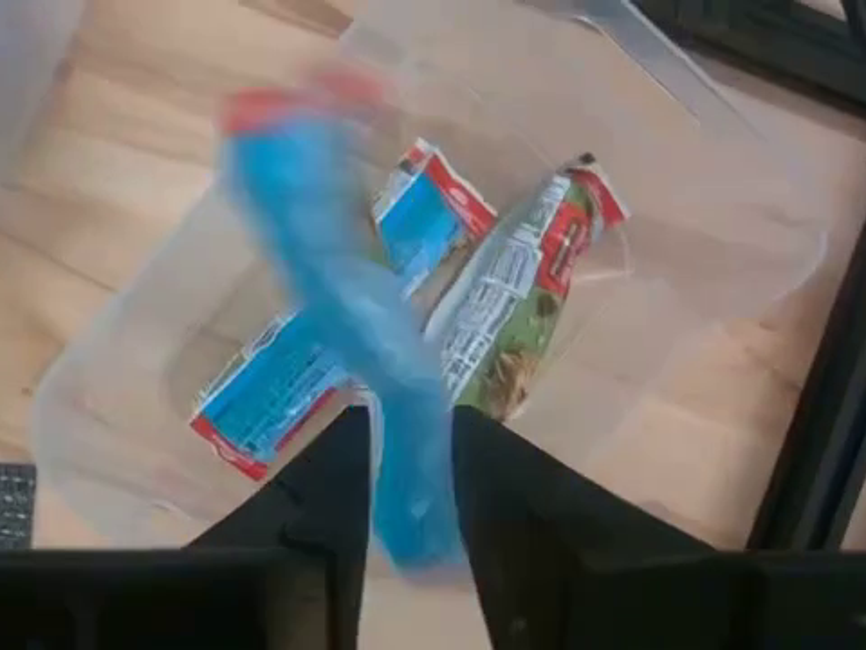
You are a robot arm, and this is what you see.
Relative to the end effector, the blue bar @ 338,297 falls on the left.
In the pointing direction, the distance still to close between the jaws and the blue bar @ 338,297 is 8 cm.
